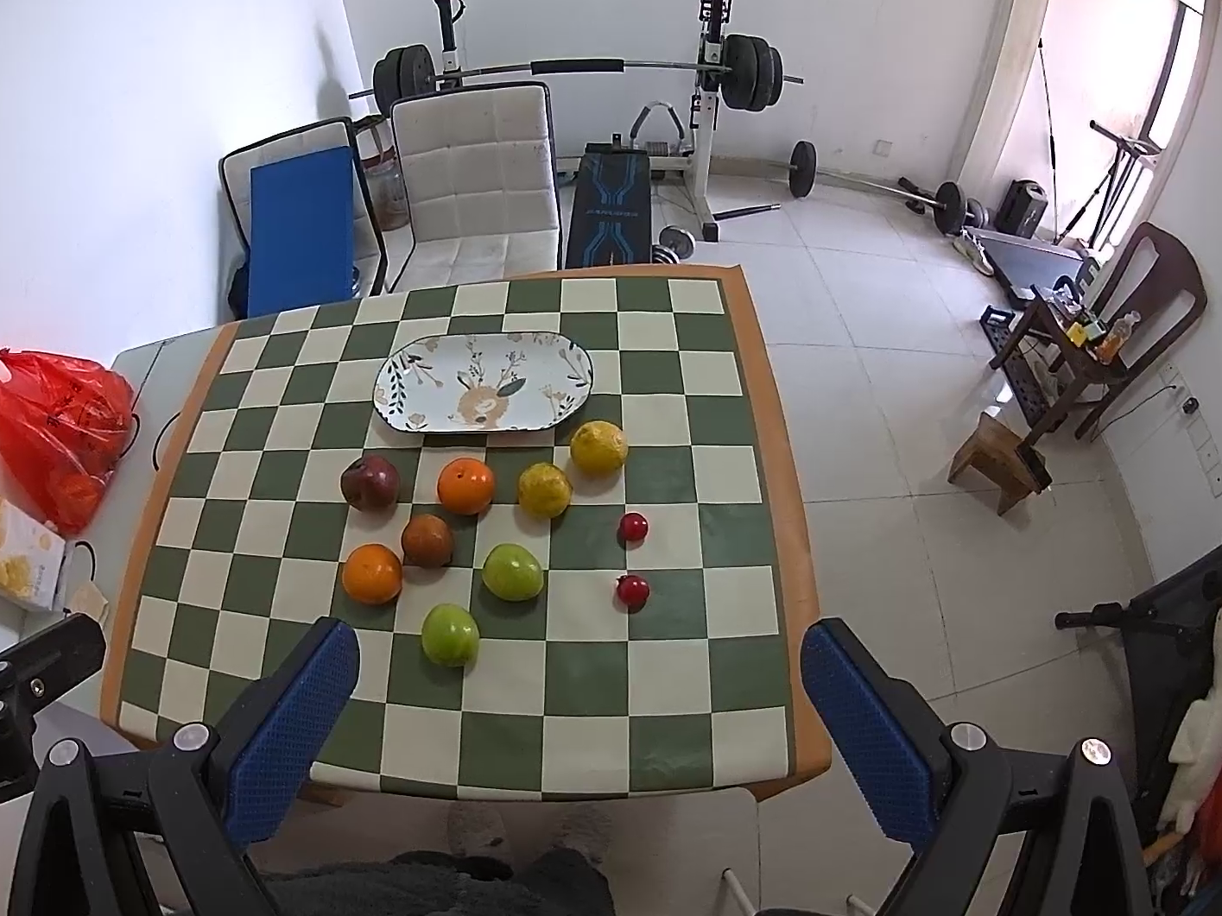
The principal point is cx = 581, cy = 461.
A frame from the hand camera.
Express the location of the yellow lemon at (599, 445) relative to the camera as a 3D vector in millimeters, with the axes being x right, y down, z forward.
(22, -24, 553)

